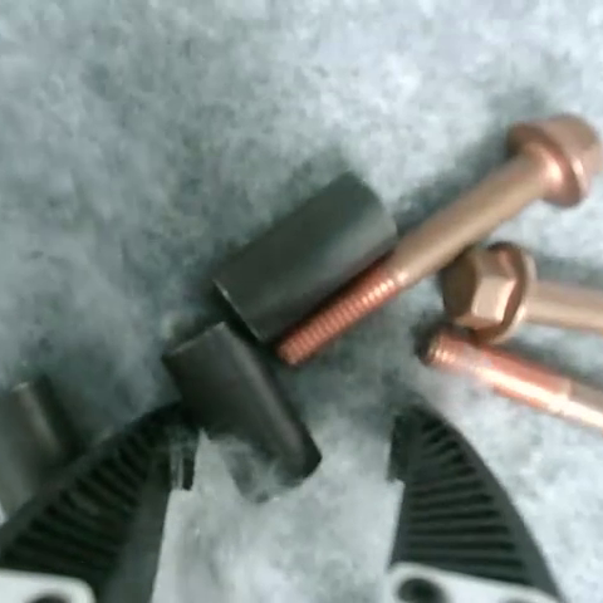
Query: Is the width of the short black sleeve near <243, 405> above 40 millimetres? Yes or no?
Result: no
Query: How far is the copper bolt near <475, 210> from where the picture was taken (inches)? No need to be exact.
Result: About 5 inches from the camera.
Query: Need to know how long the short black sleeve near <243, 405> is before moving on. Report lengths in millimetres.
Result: Roughly 37 millimetres.
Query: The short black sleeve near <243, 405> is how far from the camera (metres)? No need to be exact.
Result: 0.12 metres, roughly.
